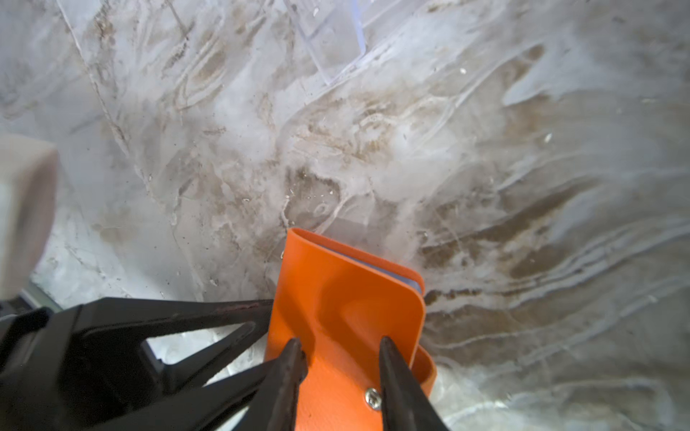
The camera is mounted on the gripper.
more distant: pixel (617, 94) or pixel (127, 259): pixel (127, 259)
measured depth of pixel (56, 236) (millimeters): 235
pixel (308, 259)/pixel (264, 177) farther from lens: pixel (264, 177)
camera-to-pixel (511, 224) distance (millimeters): 97
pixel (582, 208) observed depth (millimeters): 89
